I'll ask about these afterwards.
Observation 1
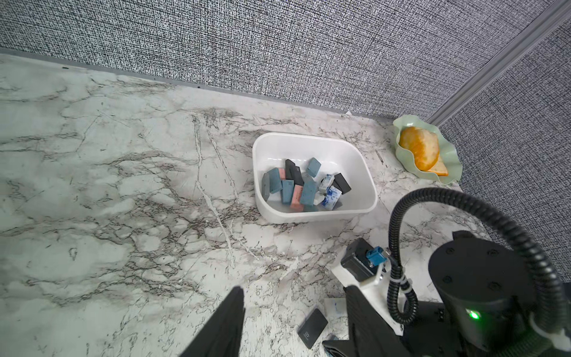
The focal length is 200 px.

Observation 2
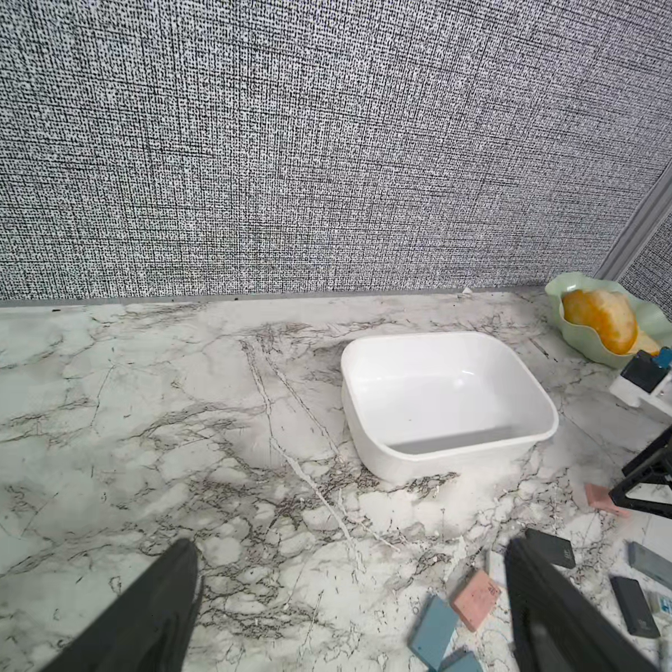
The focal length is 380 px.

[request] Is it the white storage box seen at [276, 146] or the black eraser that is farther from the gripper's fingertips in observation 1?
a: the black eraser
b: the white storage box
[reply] b: the white storage box
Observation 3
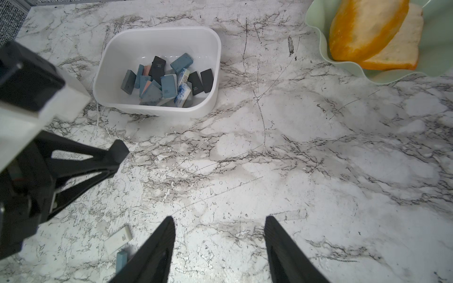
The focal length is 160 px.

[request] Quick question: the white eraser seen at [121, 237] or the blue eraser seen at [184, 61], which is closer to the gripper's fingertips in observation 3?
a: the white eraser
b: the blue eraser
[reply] a: the white eraser
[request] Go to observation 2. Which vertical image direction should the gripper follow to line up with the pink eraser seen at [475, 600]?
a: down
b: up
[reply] a: down
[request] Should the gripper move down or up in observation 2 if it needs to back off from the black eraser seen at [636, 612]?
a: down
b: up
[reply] b: up
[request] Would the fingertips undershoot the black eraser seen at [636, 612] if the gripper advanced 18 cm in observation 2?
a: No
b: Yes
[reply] a: No
